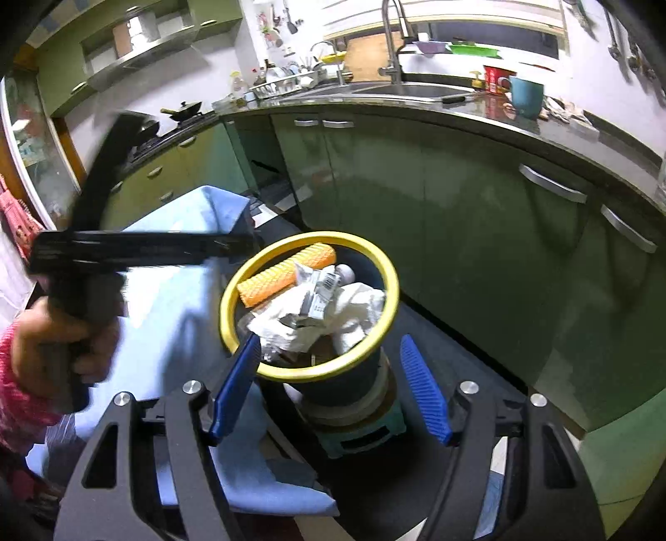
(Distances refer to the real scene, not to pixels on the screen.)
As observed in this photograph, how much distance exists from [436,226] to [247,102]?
6.163 ft

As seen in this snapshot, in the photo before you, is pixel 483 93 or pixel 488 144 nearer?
pixel 488 144

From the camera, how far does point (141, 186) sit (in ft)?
4.641

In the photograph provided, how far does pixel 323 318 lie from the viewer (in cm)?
28.1

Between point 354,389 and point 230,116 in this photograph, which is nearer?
point 354,389

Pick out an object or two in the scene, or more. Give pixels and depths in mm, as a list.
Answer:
- teal stool (362, 433): 504 mm
- orange foam roll (283, 275): 328 mm
- silver printed wrapper (321, 291): 278 mm

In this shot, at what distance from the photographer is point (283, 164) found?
1.197 m

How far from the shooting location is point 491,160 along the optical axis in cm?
39.9

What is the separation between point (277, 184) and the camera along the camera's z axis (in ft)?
4.708

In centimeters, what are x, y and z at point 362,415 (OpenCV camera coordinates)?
(6.6, 28.8, 46.1)

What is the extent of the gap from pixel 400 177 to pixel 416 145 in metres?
0.121

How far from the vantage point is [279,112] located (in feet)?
2.974

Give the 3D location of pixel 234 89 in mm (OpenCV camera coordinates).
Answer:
(-901, -1738, 1839)

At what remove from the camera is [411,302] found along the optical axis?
1063 mm

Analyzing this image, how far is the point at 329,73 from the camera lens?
1.217 m

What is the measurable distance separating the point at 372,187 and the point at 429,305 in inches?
18.68

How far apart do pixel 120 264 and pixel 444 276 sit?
0.792 meters

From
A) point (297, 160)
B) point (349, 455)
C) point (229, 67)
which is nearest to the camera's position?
point (349, 455)
